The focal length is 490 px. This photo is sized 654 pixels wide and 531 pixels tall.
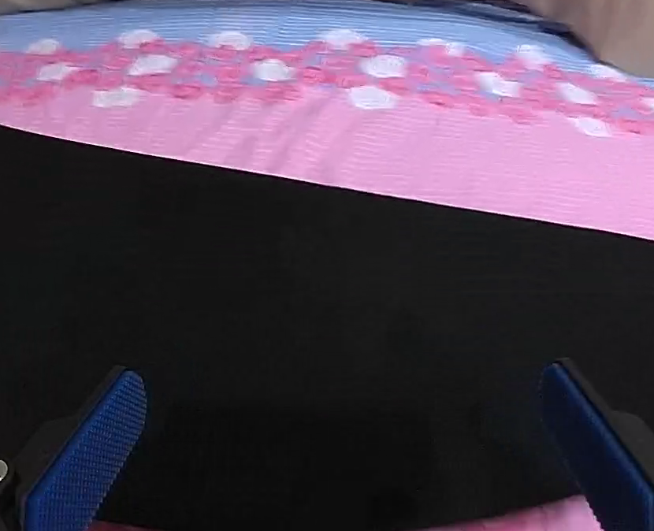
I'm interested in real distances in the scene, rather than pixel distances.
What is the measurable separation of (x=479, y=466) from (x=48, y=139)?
0.281m

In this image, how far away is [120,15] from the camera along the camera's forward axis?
41.3 centimetres

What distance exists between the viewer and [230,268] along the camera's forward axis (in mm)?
206

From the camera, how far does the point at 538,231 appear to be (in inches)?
9.60

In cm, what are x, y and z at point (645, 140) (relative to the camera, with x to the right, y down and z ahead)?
(27.5, -10.2, 34.4)

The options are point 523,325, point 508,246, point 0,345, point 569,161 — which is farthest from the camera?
point 569,161

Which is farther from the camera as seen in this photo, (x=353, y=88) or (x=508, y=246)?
(x=353, y=88)

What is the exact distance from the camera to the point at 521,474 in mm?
155

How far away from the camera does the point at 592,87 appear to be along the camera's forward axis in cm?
39.2

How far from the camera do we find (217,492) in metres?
0.144

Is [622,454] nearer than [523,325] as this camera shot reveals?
Yes

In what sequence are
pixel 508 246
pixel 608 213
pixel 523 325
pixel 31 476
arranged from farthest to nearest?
pixel 608 213, pixel 508 246, pixel 523 325, pixel 31 476

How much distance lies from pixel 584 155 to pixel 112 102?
1.134 feet

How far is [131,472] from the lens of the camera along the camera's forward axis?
0.474 feet

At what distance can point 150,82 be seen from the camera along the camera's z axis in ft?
1.093

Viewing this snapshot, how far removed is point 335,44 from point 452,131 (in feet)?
0.483

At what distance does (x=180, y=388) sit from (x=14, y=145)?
0.193m

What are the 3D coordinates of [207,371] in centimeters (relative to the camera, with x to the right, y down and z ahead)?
(-4.4, 4.0, 17.4)

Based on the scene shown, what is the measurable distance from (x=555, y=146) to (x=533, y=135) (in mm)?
19

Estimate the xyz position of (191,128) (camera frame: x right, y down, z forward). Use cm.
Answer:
(-8.7, -8.7, 29.3)

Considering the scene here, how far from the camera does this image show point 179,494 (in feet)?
0.466

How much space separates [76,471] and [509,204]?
0.823 ft

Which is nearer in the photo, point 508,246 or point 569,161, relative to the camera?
point 508,246
